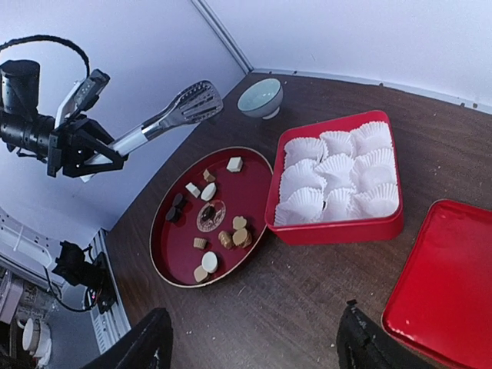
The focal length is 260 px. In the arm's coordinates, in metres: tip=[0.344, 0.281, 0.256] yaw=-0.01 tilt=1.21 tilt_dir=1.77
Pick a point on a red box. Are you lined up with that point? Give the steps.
Red box: at (374, 228)
Going straight down, the gripper lands at: (355, 349)
Error right in the picture ≈ 0.058 m
Error up in the picture ≈ 0.129 m
Picture right, in the arm's axes = (cos(yaw), sin(yaw)) = (cos(-0.01), sin(-0.01)) = (1.000, -0.010)
Picture up, in the arm's axes = (-sin(yaw), cos(yaw)) = (0.010, 1.000)
Move = error right × picture right + error up × picture up = 0.058 × (1.000, -0.010) + 0.129 × (0.010, 1.000) = (0.059, 0.128) m
New position = tip + move = (0.344, 0.281) + (0.059, 0.128) = (0.403, 0.409) m
Length of the move = √(0.059² + 0.128²) = 0.141 m
Lined up (within 0.02 m)? 0.141 ≥ 0.02, so no
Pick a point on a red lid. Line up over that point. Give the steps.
Red lid: at (438, 311)
Going straight down, the gripper lands at: (355, 349)
Error right in the picture ≈ 0.106 m
Error up in the picture ≈ 0.015 m
Picture right, in the arm's axes = (cos(yaw), sin(yaw)) = (cos(-0.01), sin(-0.01)) = (1.000, -0.010)
Picture up, in the arm's axes = (-sin(yaw), cos(yaw)) = (0.010, 1.000)
Move = error right × picture right + error up × picture up = 0.106 × (1.000, -0.010) + 0.015 × (0.010, 1.000) = (0.106, 0.014) m
New position = tip + move = (0.344, 0.281) + (0.106, 0.014) = (0.450, 0.295) m
Length of the move = √(0.106² + 0.014²) = 0.107 m
Lined up before moving (within 0.02 m)? 0.107 ≥ 0.02, so no
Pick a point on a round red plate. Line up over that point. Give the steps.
Round red plate: at (243, 190)
Going straight down, the gripper lands at: (355, 349)
Error right in the picture ≈ -0.144 m
Error up in the picture ≈ 0.303 m
Picture right, in the arm's axes = (cos(yaw), sin(yaw)) = (cos(-0.01), sin(-0.01)) = (1.000, -0.010)
Picture up, in the arm's axes = (-sin(yaw), cos(yaw)) = (0.010, 1.000)
Move = error right × picture right + error up × picture up = -0.144 × (1.000, -0.010) + 0.303 × (0.010, 1.000) = (-0.141, 0.304) m
New position = tip + move = (0.344, 0.281) + (-0.141, 0.304) = (0.203, 0.585) m
Length of the move = √((-0.141)² + 0.304²) = 0.335 m
Lined up before moving (within 0.02 m)? 0.335 ≥ 0.02, so no
